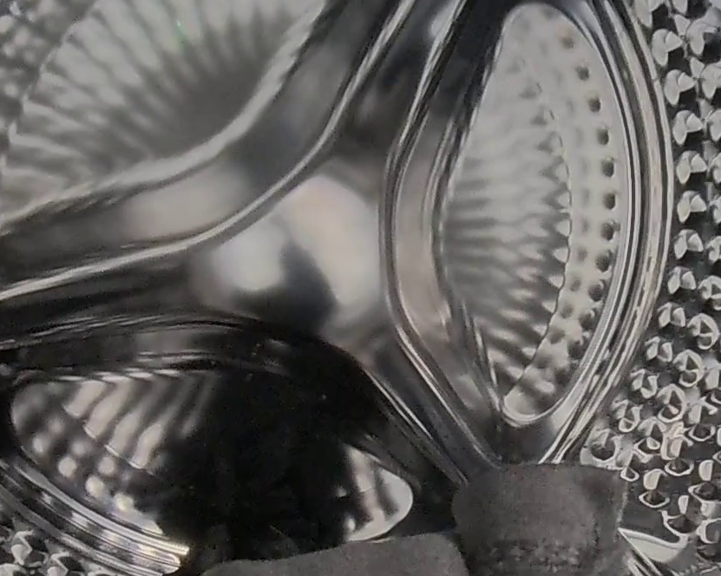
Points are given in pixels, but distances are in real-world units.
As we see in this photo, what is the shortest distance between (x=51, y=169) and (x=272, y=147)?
121 millimetres

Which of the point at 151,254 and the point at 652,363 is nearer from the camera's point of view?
the point at 151,254

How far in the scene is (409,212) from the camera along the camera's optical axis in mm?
240

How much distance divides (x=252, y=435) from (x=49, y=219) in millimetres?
177

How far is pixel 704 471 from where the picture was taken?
0.22 metres

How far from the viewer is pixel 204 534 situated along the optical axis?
0.29 meters

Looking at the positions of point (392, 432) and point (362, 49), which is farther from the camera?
point (392, 432)

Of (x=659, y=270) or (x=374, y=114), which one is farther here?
(x=659, y=270)

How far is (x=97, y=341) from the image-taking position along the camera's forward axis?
0.24 meters

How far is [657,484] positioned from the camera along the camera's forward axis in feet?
0.79

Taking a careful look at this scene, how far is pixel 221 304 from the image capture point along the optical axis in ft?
0.79

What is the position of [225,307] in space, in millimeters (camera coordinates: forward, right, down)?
(242, -72, 9)

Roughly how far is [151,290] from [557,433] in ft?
1.00

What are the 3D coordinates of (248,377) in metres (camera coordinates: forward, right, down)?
(0.268, -0.068, 0.052)

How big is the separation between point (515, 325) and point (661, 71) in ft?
0.66

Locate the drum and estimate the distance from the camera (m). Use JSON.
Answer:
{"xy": [299, 79], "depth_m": 0.224}

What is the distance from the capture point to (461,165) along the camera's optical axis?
0.818 feet

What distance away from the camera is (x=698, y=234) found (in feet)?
0.85
